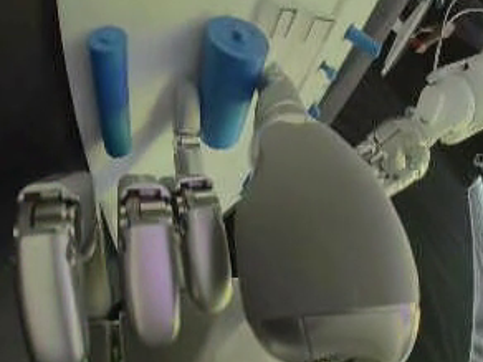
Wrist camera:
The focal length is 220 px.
| the thinner blue peg at (109, 90) long side | 47 mm |
| the fat blue cylinder at (229, 75) → the thinner blue peg at (109, 90) length | 56 mm |
| deeper object, the thinner blue peg at (109, 90) vs the fat blue cylinder at (229, 75) | the fat blue cylinder |
